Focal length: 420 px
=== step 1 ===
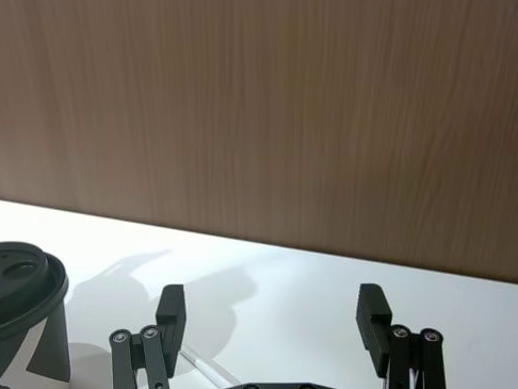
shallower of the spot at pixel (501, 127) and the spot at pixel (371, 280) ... The spot at pixel (501, 127).
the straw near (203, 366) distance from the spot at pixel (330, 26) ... 30.1 centimeters.
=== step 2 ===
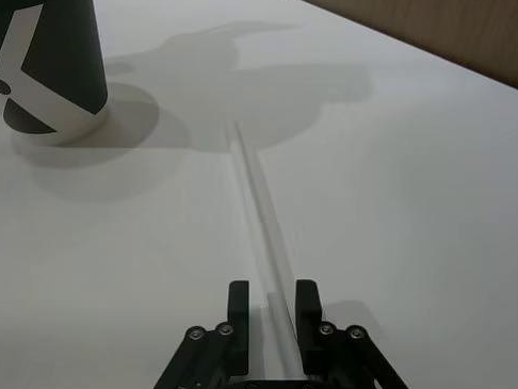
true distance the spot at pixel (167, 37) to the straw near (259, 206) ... 21.1 centimeters.
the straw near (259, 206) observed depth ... 22.2 centimeters.
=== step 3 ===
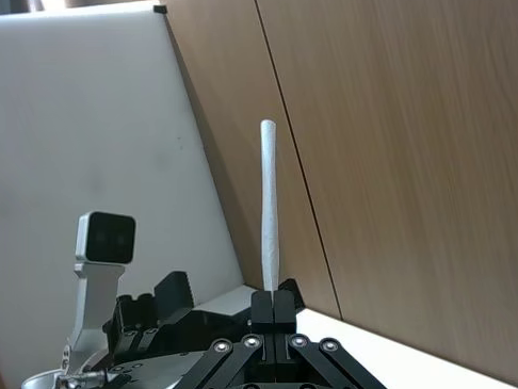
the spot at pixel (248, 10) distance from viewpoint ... 67.6 centimeters.
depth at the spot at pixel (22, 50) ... 81.1 centimeters.
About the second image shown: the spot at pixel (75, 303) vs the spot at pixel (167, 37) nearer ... The spot at pixel (75, 303).
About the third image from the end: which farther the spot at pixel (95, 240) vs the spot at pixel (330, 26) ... The spot at pixel (95, 240).
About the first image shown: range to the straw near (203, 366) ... 31.4 centimeters.
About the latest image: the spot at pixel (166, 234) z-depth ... 95.0 centimeters.
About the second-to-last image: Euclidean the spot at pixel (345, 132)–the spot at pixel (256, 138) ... 5.6 centimeters.
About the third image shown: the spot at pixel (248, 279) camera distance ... 101.4 centimeters.
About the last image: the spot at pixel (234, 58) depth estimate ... 76.1 centimeters.
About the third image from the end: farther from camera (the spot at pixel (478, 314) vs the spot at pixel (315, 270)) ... The spot at pixel (315, 270).
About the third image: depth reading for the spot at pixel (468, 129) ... 41.9 centimeters.
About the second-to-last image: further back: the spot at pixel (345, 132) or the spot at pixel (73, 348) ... The spot at pixel (345, 132).
